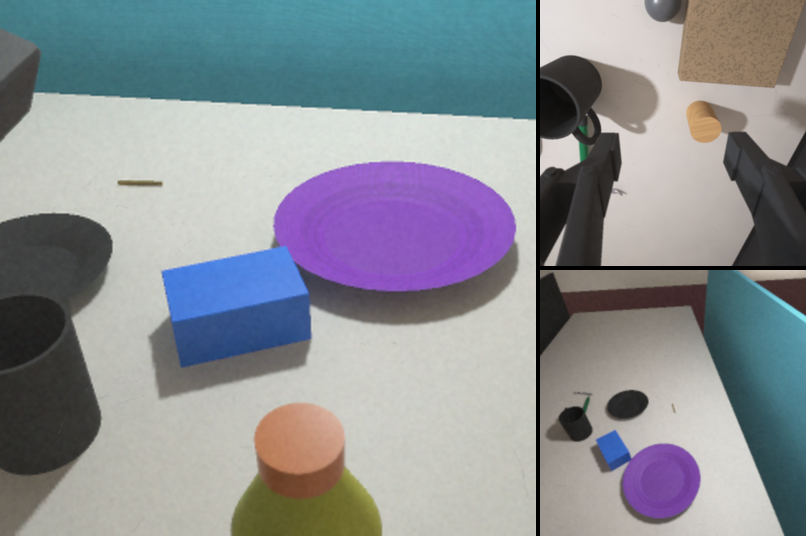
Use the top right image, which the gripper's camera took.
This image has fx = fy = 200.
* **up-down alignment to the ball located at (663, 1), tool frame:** 3.1 inches up
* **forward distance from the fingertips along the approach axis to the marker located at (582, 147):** 6.2 inches
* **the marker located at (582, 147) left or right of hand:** left
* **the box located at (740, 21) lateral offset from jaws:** 3.1 inches to the right
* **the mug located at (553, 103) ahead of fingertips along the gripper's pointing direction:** 5.9 inches
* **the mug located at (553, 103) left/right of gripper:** left
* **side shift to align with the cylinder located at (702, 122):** 1.9 inches to the right
